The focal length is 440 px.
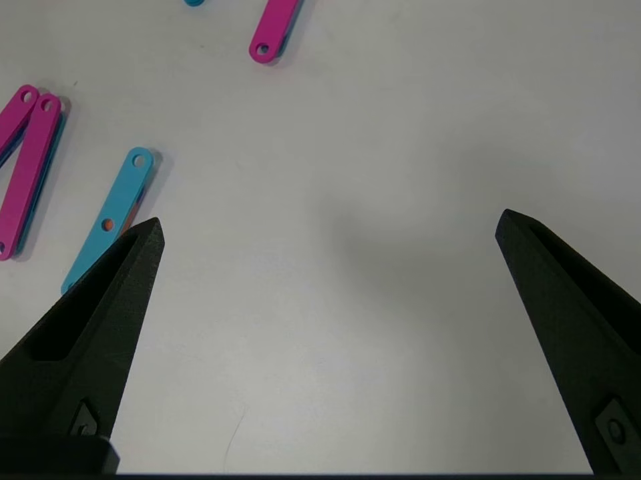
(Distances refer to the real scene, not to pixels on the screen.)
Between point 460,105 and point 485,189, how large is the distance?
59 millimetres

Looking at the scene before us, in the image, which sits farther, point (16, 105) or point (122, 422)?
point (16, 105)

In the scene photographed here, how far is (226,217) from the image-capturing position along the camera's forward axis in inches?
11.73

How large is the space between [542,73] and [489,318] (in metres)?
0.162

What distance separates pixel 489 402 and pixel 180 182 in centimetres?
24.7

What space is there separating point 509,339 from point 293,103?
20.8 centimetres

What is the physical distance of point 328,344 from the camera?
278 millimetres

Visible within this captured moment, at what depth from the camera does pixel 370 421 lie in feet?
0.880

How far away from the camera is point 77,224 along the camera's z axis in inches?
12.22

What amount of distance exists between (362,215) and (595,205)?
0.463ft

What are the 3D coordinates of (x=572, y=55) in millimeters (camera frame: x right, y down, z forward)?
(162, -119, 288)

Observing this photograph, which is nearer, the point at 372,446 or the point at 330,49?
the point at 372,446

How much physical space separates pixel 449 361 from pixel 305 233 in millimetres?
120

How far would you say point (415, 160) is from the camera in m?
0.290

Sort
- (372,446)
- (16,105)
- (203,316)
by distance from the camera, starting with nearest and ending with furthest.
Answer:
(372,446) → (203,316) → (16,105)

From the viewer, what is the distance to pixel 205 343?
0.287 meters

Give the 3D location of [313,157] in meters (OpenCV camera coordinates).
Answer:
(-0.005, -0.056, 0.297)

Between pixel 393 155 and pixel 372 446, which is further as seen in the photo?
pixel 393 155

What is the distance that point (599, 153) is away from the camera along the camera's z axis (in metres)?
0.278

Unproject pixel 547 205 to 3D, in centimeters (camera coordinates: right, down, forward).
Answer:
(14.1, -2.2, 27.7)

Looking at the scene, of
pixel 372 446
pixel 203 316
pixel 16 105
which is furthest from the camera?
pixel 16 105

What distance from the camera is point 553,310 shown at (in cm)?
10.2

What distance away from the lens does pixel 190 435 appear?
27.9 centimetres
